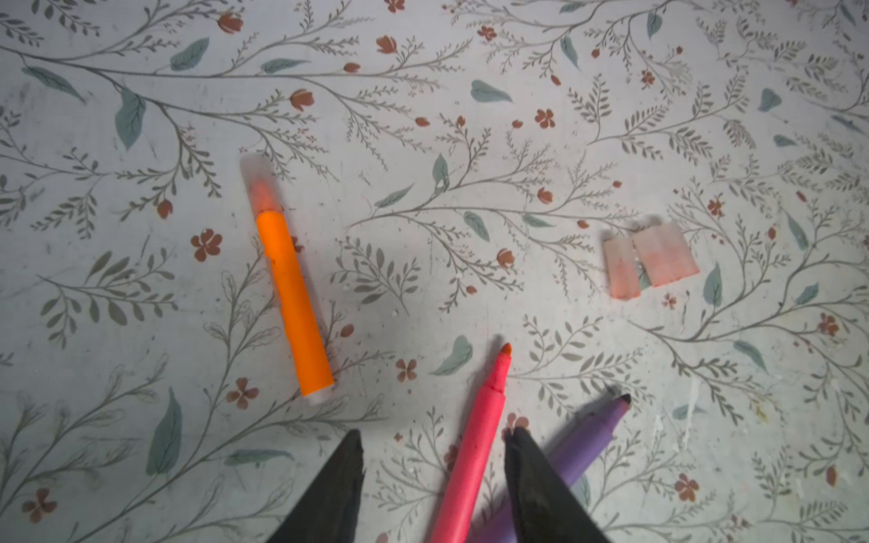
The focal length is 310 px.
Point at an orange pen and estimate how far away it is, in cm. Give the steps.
Location: (297, 311)
Opposite edges: (254, 153), (321, 401)
Size in the image = √((321 − 254)² + (401 − 153)²) = 257 px
Physical size ≈ 14.0 cm
Distance from the camera = focal length × physical size / size in the image = 310 × 14.0 / 257 = 16.9 cm
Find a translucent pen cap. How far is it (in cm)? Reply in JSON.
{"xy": [260, 183], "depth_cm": 17.3}
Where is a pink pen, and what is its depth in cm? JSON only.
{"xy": [466, 479], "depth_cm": 14.8}
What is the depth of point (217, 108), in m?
0.192
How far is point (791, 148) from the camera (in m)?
0.255
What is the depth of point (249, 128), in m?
0.191
